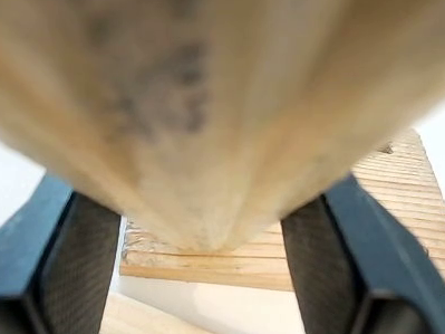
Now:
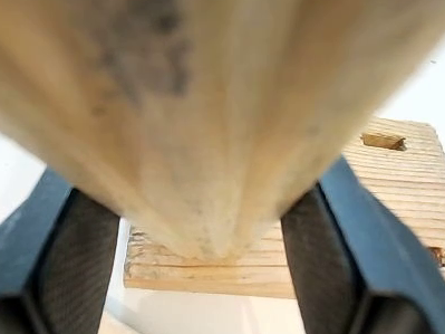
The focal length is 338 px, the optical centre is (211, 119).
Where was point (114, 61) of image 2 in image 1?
moved
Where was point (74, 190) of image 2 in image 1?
on the gripper
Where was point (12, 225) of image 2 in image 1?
on the gripper
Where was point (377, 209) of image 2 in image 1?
on the gripper
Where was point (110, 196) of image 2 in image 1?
on the gripper
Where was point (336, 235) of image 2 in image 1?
on the gripper
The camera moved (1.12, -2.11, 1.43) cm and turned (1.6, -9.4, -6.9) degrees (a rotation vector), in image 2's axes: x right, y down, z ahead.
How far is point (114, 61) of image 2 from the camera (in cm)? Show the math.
Same point in image 1: it moved, so can't triangulate
Estimated depth ~ 4.4 cm
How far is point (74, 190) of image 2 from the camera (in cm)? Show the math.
Same point in image 1: it moves with the camera, so can't triangulate
Estimated depth ~ 6.8 cm
